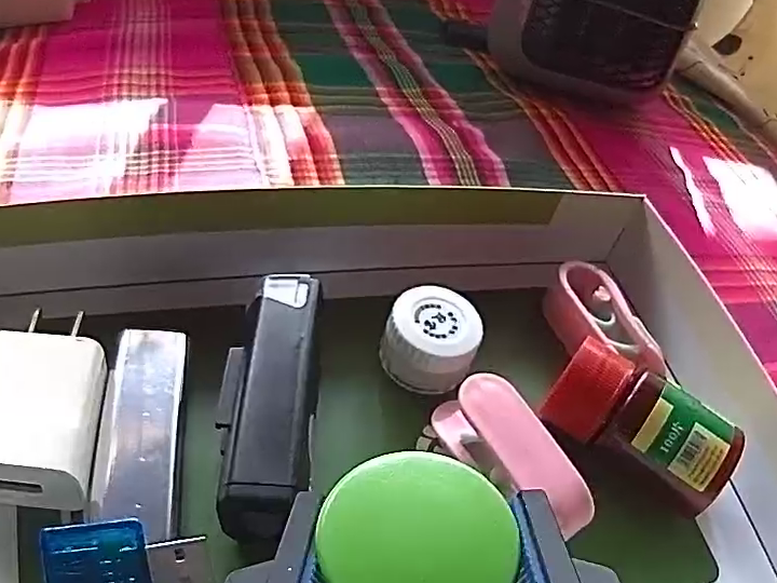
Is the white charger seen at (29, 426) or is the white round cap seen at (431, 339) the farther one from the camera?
The white round cap
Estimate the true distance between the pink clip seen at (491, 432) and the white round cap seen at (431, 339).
1.4 inches
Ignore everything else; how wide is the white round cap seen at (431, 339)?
1.0 inches
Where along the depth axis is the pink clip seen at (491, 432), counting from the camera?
6.4 inches
